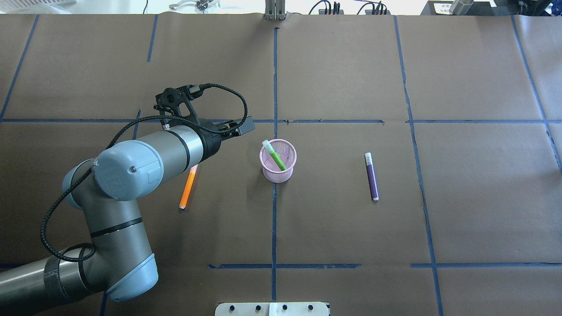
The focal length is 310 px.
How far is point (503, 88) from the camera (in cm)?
94.3
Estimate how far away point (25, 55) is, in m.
0.974
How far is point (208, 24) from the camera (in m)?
1.022
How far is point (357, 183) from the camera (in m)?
0.831
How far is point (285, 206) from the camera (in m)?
0.810
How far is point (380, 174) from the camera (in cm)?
84.3
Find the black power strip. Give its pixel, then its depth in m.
(327, 10), 1.133 m
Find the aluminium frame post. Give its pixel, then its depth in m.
(275, 9), 0.992 m
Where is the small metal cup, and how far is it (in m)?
(460, 7), 1.076 m
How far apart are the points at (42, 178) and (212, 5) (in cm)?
82.9
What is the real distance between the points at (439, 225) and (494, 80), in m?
0.508
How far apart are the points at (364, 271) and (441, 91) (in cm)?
58.6
